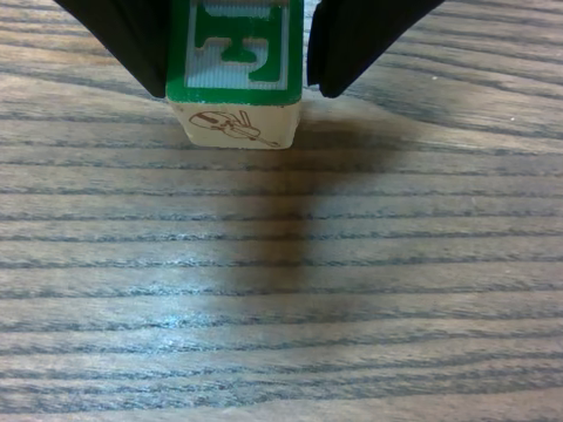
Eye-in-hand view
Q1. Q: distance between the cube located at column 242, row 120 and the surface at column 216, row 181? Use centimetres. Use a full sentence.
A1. The estimated distance from the surface at column 216, row 181 to the cube located at column 242, row 120 is 2.8 centimeters.

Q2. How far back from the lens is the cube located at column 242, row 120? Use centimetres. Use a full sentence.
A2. Looking through the camera, the cube located at column 242, row 120 is about 8.7 centimeters away.

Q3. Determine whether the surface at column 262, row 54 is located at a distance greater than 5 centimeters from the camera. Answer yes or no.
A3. yes

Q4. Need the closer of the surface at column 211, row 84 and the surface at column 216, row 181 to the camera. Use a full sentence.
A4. Depth-wise, of the surface at column 211, row 84 and the surface at column 216, row 181, the nearer is the surface at column 211, row 84.

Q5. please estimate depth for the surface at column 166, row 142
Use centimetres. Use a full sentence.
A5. Measured from the camera, the surface at column 166, row 142 is 11.1 centimeters away.

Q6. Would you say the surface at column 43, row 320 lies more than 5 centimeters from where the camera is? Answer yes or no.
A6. yes

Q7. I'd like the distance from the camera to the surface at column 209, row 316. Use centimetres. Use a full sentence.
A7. The camera sees the surface at column 209, row 316 at a depth of 10.5 centimeters.

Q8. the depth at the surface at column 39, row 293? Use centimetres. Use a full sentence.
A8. Relative to the camera, the surface at column 39, row 293 sits at a depth of 10.3 centimeters.

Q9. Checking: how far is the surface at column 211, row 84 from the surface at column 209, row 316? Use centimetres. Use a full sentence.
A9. The distance of the surface at column 211, row 84 from the surface at column 209, row 316 is about 6.2 centimeters.

